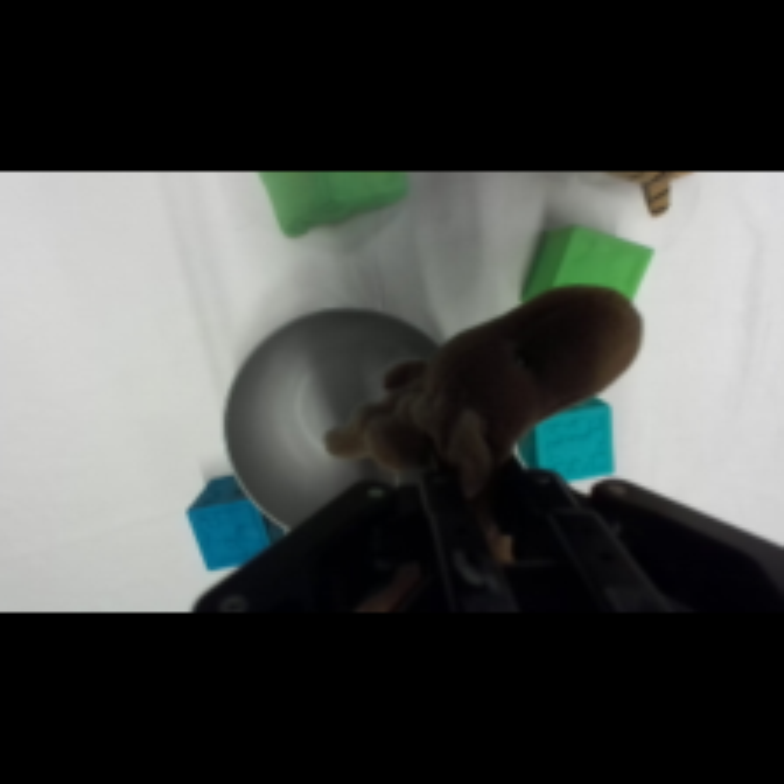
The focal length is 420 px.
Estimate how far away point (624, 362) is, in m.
0.135
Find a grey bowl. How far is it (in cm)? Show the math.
Location: (302, 383)
Endpoints: (279, 524), (353, 313)
Apparent size = √((353 − 279)² + (524 − 313)²) = 224 px
Real size ≈ 17.0 cm
Depth = focal length × real size / apparent size = 420 × 17.0 / 224 = 31.9 cm
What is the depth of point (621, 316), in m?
0.130
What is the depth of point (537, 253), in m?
0.321
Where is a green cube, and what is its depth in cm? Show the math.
Location: (302, 201)
Endpoints: (274, 204), (386, 204)
Apparent size = 386 − 274 = 112 px
Real size ≈ 7.7 cm
Depth = focal length × real size / apparent size = 420 × 7.7 / 112 = 28.9 cm
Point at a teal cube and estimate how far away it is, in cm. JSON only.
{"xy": [575, 446], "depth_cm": 31.1}
